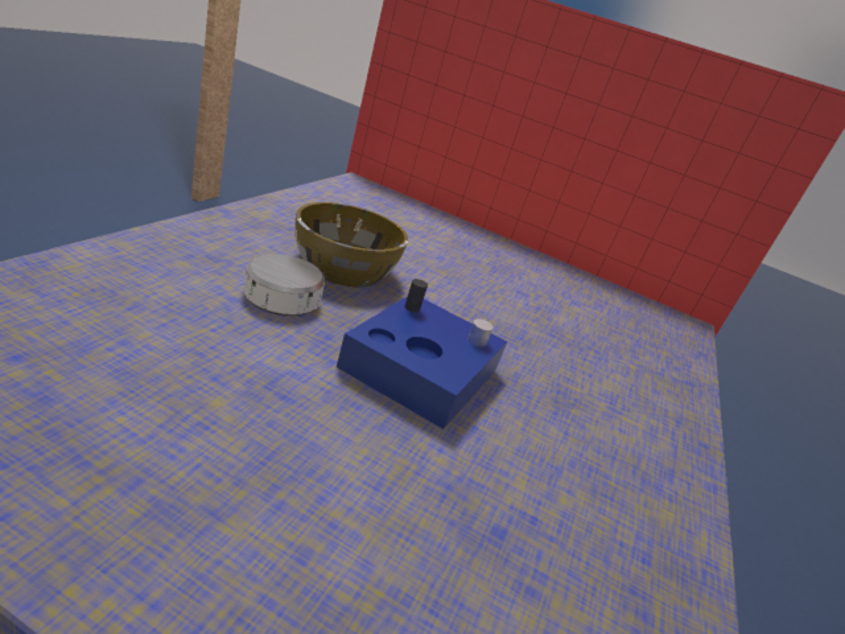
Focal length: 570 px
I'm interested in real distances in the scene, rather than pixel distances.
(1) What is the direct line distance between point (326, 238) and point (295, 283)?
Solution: Roughly 3.3 inches.
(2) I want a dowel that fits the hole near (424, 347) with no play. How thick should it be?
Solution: Roughly 1.5 inches.
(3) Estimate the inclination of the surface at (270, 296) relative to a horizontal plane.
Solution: Roughly 89°.
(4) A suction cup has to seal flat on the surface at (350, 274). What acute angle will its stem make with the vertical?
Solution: Roughly 66°.
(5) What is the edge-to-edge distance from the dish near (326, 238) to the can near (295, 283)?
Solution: Roughly 0.7 inches.
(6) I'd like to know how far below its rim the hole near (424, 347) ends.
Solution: Roughly 0.4 inches.
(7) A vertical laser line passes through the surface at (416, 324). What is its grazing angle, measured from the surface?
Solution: Roughly 90°.
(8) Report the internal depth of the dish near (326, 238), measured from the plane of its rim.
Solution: Roughly 2.2 inches.
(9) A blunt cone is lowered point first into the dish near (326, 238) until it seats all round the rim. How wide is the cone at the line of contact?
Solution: Roughly 5.3 inches.
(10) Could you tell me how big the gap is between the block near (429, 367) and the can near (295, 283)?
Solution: Roughly 3.0 inches.
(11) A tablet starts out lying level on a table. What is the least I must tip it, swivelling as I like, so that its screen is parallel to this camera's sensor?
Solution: Roughly 62°.
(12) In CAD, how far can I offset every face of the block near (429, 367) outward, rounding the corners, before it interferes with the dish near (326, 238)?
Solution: Roughly 2.5 inches.
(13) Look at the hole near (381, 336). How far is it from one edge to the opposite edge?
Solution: Roughly 1.1 inches.
